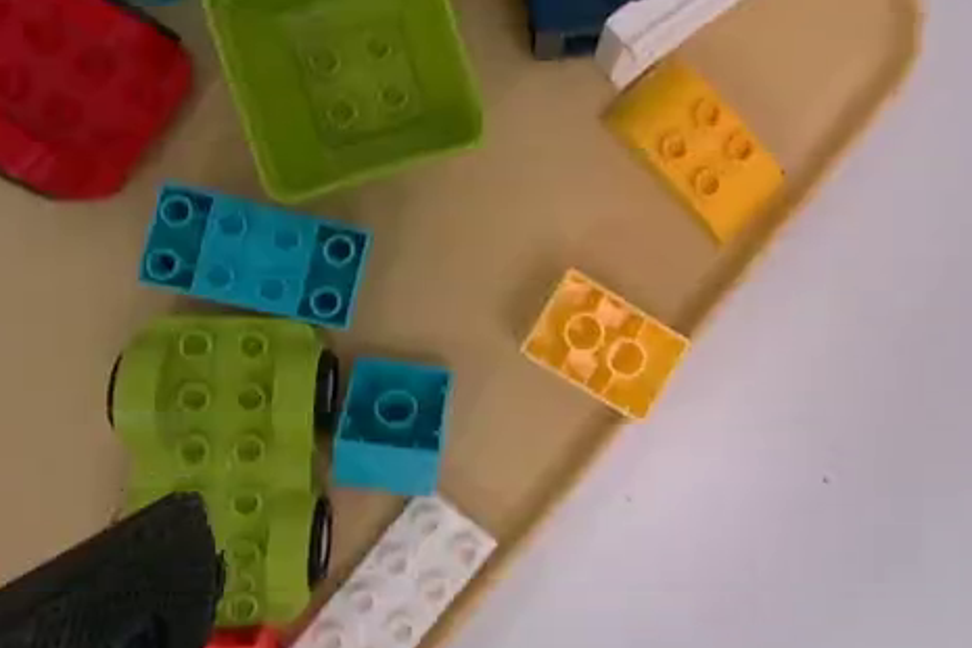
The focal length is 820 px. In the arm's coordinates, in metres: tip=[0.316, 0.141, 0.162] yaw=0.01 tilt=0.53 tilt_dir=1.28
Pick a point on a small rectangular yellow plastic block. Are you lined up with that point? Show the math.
Small rectangular yellow plastic block: at (607, 348)
Where the gripper would land: (520, 358)
Error right in the picture ≈ 0.027 m
Error up in the picture ≈ 0.005 m
Picture right, in the arm's axes = (cos(yaw), sin(yaw)) = (cos(0.01), sin(0.01)) = (1.000, 0.010)
Picture up, in the arm's axes = (-sin(yaw), cos(yaw)) = (-0.010, 1.000)
Move = error right * picture right + error up * picture up = 0.027 * (1.000, 0.010) + 0.005 * (-0.010, 1.000) = (0.027, 0.005) m
New position = tip + move = (0.316, 0.141) + (0.027, 0.005) = (0.343, 0.146) m
Length of the move = sqrt(0.027^2 + 0.005^2) = 0.027 m
Lined up (within 0.02 m)? 0.027 >= 0.02, so no
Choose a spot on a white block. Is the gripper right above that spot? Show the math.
White block: at (371, 626)
Where the gripper would land: (520, 358)
Error right in the picture ≈ -0.049 m
Error up in the picture ≈ -0.086 m
Picture right, in the arm's axes = (cos(yaw), sin(yaw)) = (cos(0.01), sin(0.01)) = (1.000, 0.010)
Picture up, in the arm's axes = (-sin(yaw), cos(yaw)) = (-0.010, 1.000)
Move = error right * picture right + error up * picture up = -0.049 * (1.000, 0.010) + (-0.086) * (-0.010, 1.000) = (-0.048, -0.086) m
New position = tip + move = (0.316, 0.141) + (-0.048, -0.086) = (0.268, 0.055) m
Length of the move = sqrt((-0.048)^2 + (-0.086)^2) = 0.098 m
Lined up (within 0.02 m)? 0.098 >= 0.02, so no
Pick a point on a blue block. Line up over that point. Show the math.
Blue block: at (226, 249)
Where the gripper would land: (520, 358)
Error right in the picture ≈ -0.090 m
Error up in the picture ≈ 0.037 m
Picture right, in the arm's axes = (cos(yaw), sin(yaw)) = (cos(0.01), sin(0.01)) = (1.000, 0.010)
Picture up, in the arm's axes = (-sin(yaw), cos(yaw)) = (-0.010, 1.000)
Move = error right * picture right + error up * picture up = -0.090 * (1.000, 0.010) + 0.037 * (-0.010, 1.000) = (-0.090, 0.036) m
New position = tip + move = (0.316, 0.141) + (-0.090, 0.036) = (0.226, 0.177) m
Length of the move = sqrt((-0.090)^2 + 0.036^2) = 0.097 m
Lined up to begin with (within 0.02 m)? 0.097 >= 0.02, so no
